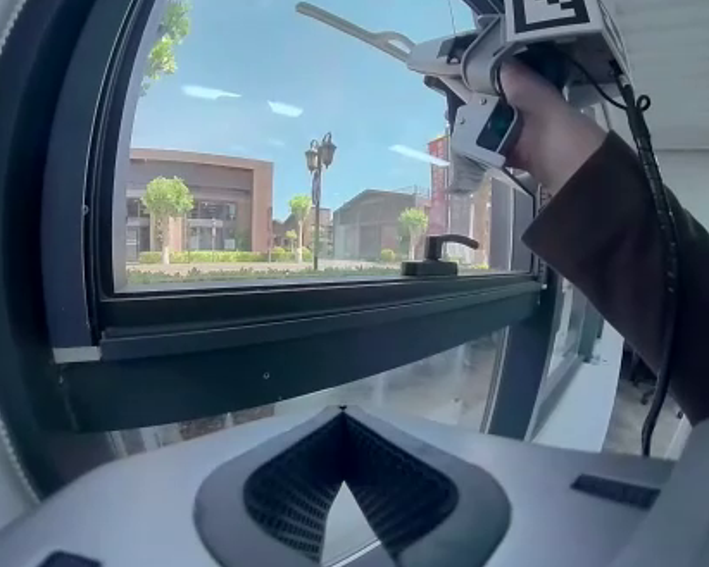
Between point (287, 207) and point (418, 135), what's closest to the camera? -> point (287, 207)
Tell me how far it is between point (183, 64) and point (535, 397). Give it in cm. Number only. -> 98.6
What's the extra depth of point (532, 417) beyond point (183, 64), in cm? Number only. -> 45.6
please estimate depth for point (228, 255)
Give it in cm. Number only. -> 25.2
